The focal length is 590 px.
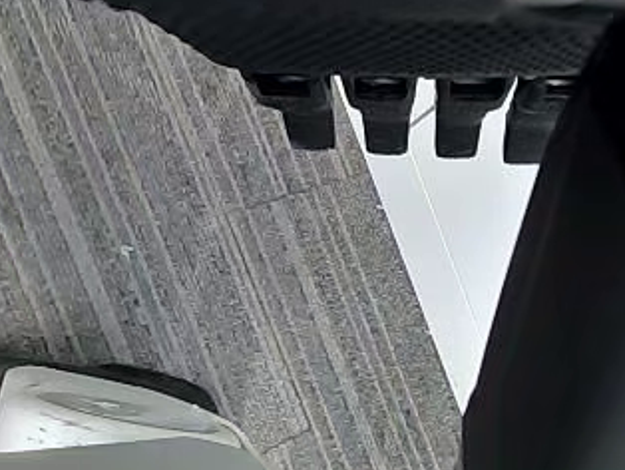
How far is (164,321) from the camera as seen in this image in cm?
54.9

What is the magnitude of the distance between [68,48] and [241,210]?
19.5 centimetres

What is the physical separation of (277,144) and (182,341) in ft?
0.670

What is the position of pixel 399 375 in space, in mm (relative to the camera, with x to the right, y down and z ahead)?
(88, 141, 595)

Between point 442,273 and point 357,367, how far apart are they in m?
0.126

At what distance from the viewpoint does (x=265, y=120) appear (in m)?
0.599

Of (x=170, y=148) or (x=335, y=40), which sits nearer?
(x=335, y=40)

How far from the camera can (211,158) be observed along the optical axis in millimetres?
580

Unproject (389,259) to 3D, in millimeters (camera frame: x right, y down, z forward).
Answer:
(80, 24, 612)

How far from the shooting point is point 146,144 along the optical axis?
1.859 feet

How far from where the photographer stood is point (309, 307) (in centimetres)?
58.3

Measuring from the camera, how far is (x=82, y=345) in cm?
53.3

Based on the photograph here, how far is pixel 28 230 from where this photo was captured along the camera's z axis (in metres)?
0.535

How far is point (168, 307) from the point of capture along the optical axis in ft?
1.810

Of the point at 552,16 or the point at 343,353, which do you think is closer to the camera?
the point at 552,16

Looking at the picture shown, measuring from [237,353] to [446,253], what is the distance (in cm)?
21.1

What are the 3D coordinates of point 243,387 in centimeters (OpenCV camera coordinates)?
(-6.0, 13.7, 55.7)

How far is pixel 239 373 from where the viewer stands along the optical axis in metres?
0.557

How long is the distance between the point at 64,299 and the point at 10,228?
7.0 centimetres

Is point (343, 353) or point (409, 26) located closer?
point (409, 26)

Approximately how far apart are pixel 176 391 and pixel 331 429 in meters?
0.145
